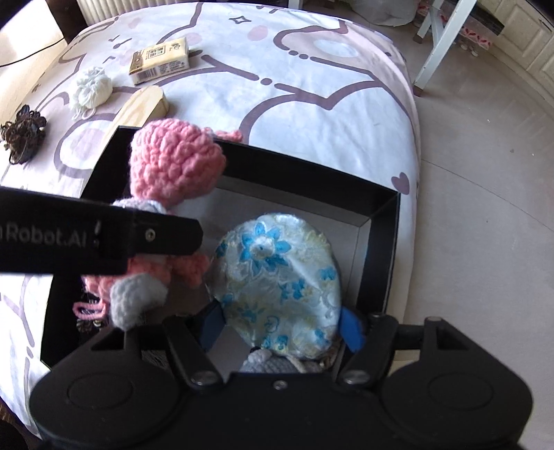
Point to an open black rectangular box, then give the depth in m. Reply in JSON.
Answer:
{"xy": [381, 249], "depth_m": 0.149}

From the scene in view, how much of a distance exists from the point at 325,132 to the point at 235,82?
11.9 cm

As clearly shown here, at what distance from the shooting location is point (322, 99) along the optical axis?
0.247 meters

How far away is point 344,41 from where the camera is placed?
290mm

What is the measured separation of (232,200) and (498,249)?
54.3 cm

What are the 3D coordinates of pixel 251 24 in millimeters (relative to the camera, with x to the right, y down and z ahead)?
(-47, -329, 288)

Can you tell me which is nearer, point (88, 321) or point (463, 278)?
point (88, 321)

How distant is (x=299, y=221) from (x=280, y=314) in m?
0.048

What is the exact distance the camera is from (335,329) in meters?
0.119

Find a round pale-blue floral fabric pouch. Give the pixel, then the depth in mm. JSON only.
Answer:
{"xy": [277, 277], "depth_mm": 125}

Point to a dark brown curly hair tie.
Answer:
[23,137]

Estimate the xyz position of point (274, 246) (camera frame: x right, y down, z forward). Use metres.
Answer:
(-0.004, 0.003, 0.125)

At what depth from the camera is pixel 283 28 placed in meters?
0.288

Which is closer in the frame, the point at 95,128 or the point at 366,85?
the point at 95,128

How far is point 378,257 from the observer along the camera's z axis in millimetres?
151

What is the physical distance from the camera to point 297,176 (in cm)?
16.4

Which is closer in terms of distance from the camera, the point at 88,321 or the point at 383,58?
the point at 88,321

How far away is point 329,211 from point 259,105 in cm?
13.7

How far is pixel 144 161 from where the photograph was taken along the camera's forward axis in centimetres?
11.4

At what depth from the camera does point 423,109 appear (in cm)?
49.0
